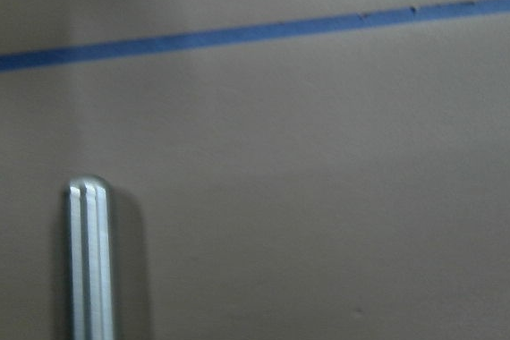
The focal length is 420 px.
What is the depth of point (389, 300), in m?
0.214
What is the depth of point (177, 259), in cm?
21.4
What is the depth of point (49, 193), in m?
0.216
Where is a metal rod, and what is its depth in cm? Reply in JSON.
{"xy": [88, 192], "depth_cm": 20.1}
